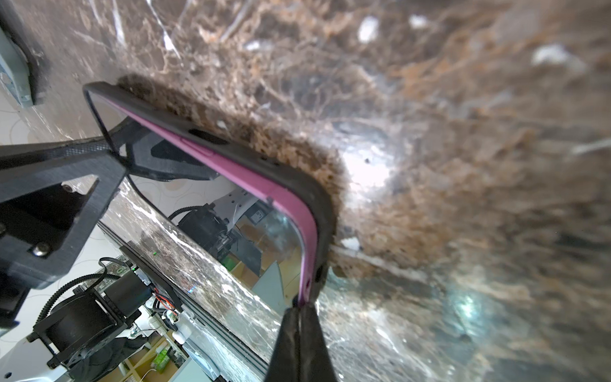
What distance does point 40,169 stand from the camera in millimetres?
116

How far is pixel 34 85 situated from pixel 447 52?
14.50 inches

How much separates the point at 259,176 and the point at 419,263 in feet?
0.176

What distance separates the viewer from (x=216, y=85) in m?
0.076

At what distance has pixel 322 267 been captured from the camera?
8.7 centimetres

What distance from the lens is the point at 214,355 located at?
50.7cm

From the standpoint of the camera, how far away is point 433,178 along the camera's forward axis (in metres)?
0.053

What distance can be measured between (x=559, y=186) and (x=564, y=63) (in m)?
0.020

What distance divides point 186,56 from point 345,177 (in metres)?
0.068

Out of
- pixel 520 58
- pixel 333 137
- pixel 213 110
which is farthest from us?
pixel 213 110

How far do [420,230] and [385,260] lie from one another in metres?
0.018

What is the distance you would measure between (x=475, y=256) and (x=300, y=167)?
5.2 cm

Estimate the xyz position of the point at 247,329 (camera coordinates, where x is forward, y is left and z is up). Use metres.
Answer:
(0.231, 0.060, -0.132)

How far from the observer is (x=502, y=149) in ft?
0.141

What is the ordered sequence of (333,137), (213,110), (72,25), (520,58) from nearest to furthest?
(520,58) < (333,137) < (213,110) < (72,25)

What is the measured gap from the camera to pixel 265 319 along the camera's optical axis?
0.584 ft

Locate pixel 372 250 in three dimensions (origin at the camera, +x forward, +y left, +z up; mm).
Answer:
(75, -22, -18)

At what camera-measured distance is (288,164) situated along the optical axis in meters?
0.076

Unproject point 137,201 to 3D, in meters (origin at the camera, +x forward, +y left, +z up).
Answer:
(0.223, 0.170, -0.009)

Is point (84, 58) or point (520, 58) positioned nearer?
point (520, 58)

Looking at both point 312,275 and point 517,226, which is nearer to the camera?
point 517,226

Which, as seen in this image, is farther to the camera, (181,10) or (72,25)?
(72,25)

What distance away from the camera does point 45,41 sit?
146 millimetres
